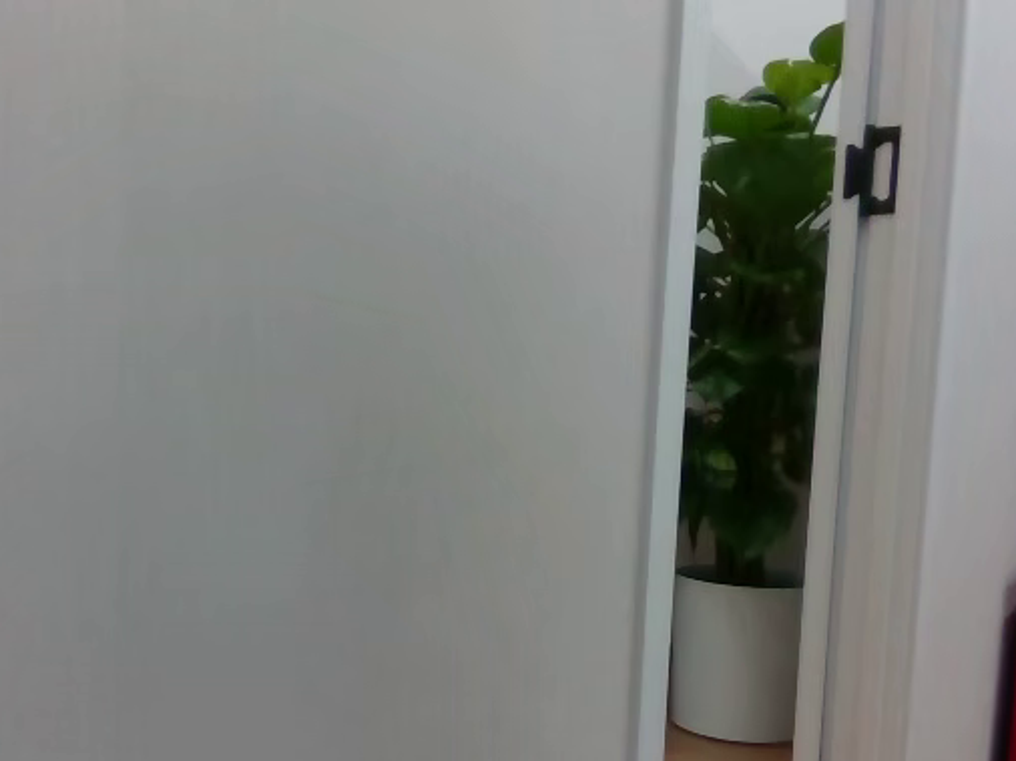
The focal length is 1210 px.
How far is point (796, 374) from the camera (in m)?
2.579
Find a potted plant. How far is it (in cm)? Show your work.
Position in the image: (766, 165)
Edges: (728, 738), (775, 63)
Apparent size = √((775 - 728)² + (738 - 63)²) = 677 px
True size ≈ 142.7 cm
Distance from the camera = focal length · true size / apparent size = 1210 · 142.7 / 677 = 255.0 cm
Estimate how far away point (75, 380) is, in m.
0.563
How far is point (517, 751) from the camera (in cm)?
89.3
